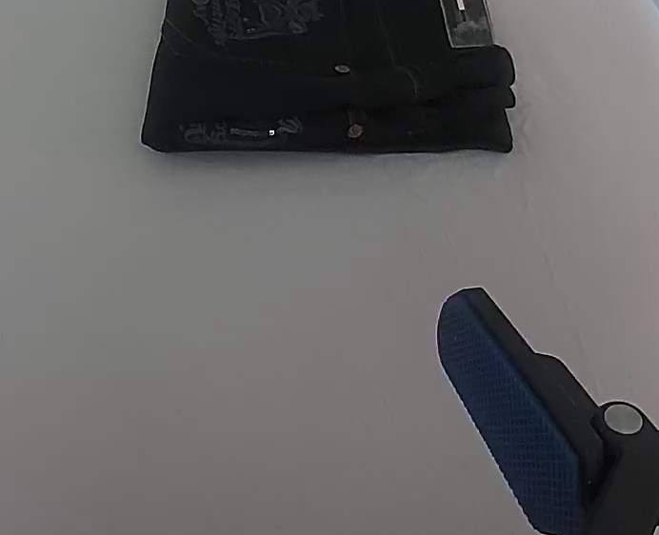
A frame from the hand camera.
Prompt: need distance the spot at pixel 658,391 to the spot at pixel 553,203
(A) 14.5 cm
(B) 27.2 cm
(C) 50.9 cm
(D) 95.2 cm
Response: (A)

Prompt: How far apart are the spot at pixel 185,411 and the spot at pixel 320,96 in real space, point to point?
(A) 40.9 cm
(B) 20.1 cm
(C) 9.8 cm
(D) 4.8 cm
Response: (B)

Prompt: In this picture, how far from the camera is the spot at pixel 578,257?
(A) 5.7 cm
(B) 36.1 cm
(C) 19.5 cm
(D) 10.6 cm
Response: (B)

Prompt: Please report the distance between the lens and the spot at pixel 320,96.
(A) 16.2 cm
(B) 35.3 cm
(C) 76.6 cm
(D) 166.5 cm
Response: (B)

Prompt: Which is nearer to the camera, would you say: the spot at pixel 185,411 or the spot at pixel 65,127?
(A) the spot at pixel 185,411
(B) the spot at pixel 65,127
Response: (A)

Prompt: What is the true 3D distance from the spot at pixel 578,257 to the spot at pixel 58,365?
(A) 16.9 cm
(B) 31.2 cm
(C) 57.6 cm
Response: (B)

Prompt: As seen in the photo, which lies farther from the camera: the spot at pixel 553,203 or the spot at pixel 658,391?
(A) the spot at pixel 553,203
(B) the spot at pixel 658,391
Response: (A)

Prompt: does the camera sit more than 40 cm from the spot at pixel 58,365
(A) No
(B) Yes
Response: (A)

